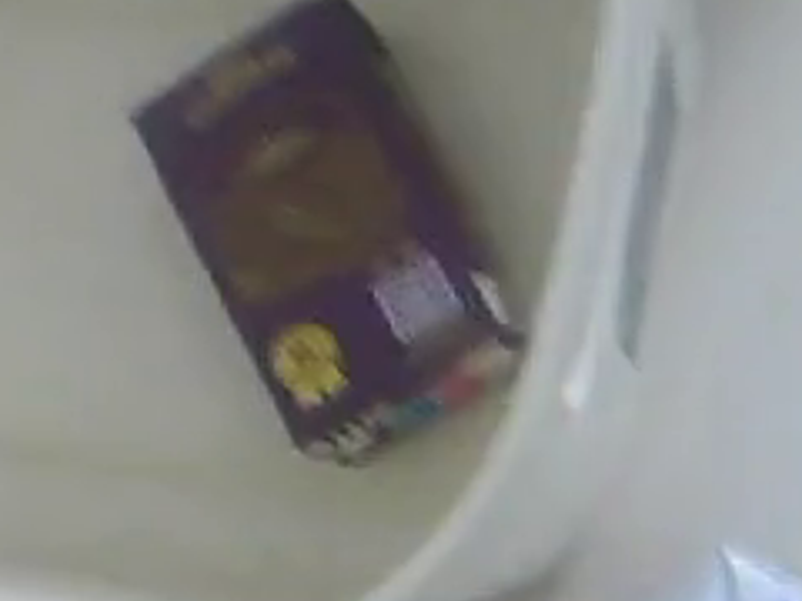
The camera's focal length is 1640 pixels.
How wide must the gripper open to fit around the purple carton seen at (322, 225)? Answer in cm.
5.1 centimetres
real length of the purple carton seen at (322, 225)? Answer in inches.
3.4 inches
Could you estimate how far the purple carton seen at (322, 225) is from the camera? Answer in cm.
32.4 centimetres
